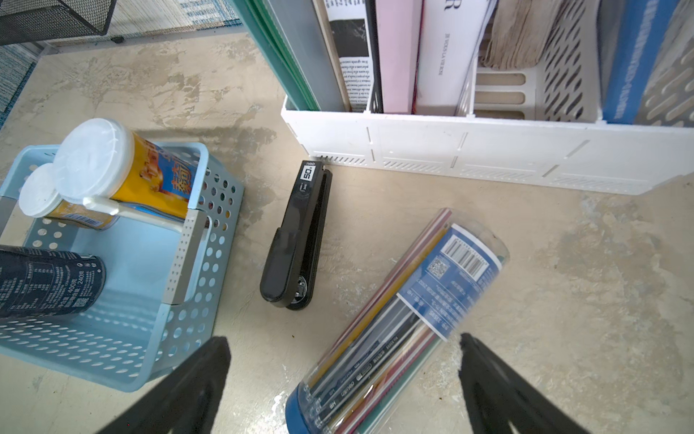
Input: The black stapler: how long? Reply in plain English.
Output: The object referred to as the black stapler is roughly 144mm long.
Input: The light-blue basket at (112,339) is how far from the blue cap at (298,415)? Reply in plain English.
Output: The vector from the blue cap to the light-blue basket has a length of 258mm.
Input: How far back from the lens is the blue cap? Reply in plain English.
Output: The blue cap lies at roughly 184mm from the camera.
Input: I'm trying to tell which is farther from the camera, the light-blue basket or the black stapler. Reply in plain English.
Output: Out of the light-blue basket and the black stapler, the one further from the camera is the light-blue basket.
